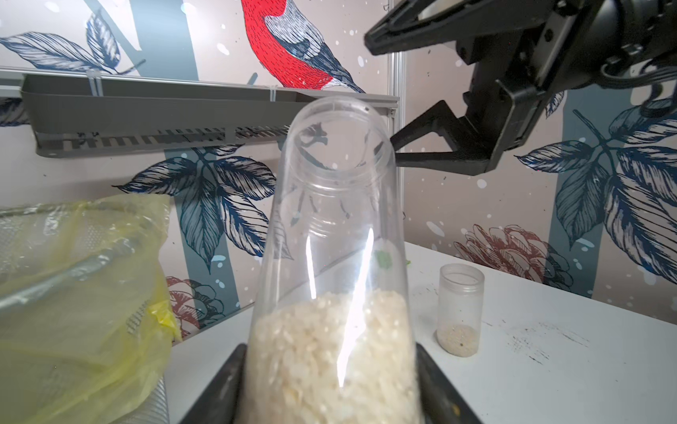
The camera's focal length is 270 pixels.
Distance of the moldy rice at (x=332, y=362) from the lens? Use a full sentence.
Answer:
The estimated depth of the moldy rice at (x=332, y=362) from the camera is 6.4 centimeters.
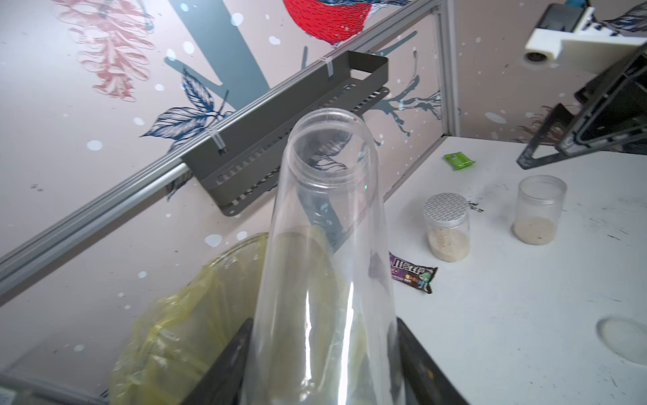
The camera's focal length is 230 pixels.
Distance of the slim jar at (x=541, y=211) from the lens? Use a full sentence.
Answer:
The estimated depth of the slim jar at (x=541, y=211) from the camera is 41.0 centimeters.
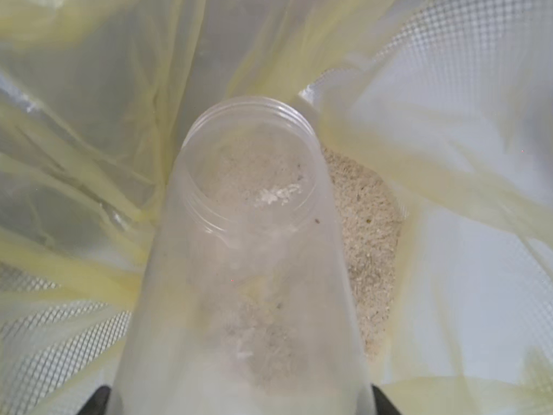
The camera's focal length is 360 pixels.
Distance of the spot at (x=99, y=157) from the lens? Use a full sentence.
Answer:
The estimated depth of the spot at (x=99, y=157) from the camera is 15.9 centimeters.
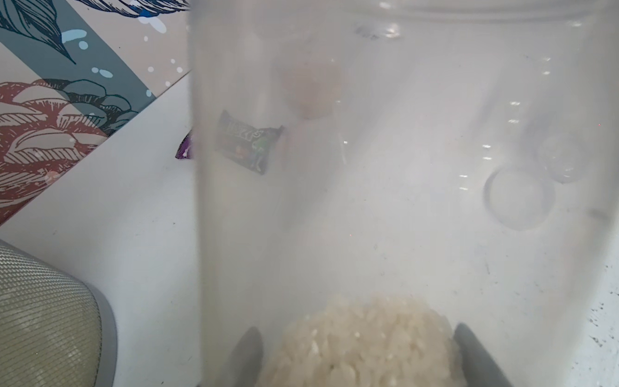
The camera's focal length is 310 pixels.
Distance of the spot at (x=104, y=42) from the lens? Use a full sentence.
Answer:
The estimated depth of the spot at (x=104, y=42) from the camera is 46.9 centimeters.
